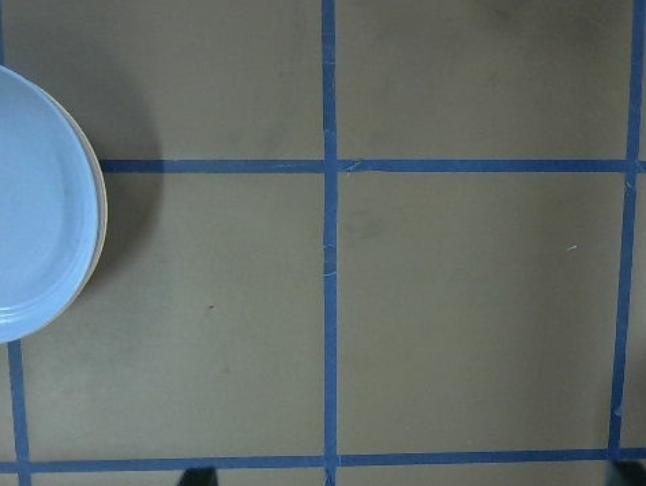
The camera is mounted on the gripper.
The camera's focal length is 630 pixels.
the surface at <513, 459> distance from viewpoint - 52.0 centimeters
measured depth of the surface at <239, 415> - 51.7 centimeters
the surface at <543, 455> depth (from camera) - 51.9 centimeters
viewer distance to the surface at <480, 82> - 47.8 centimeters
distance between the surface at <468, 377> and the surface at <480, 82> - 23.6 centimeters
